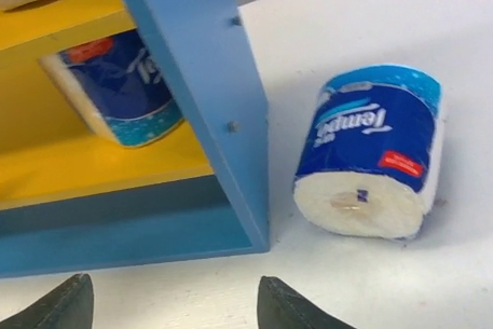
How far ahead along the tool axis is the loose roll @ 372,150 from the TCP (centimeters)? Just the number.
17.8
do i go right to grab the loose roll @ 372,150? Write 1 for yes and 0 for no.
1
